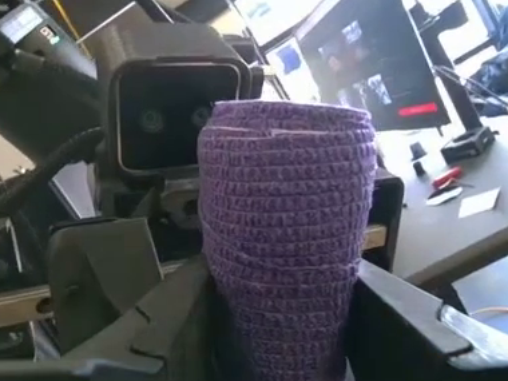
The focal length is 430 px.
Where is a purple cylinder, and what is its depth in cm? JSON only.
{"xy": [286, 151], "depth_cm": 8.0}
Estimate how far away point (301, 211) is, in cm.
8.2
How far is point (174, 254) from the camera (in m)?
0.162
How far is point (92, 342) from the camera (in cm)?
6.3
